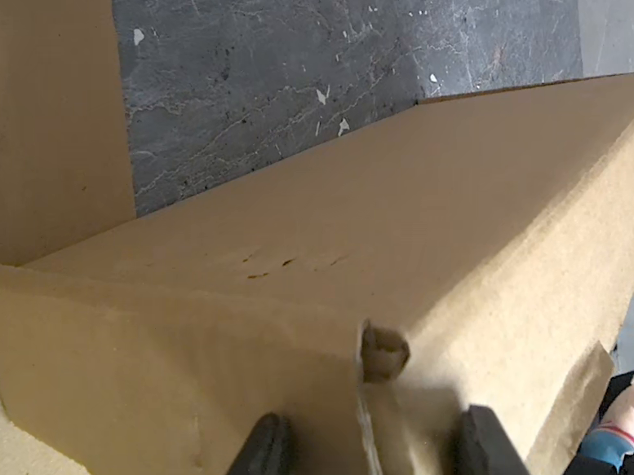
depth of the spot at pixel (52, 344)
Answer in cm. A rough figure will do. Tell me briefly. The depth is 16 cm.
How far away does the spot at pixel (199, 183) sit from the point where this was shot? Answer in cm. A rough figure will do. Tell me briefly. About 25 cm from the camera.
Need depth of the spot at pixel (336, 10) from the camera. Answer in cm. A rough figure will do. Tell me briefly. Approximately 31 cm.
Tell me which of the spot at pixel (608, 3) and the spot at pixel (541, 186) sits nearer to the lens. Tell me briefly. That would be the spot at pixel (541, 186).
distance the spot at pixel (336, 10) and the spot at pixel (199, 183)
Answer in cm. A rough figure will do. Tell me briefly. 13 cm
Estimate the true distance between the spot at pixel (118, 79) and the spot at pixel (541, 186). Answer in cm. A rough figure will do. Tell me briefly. Estimated: 16 cm.
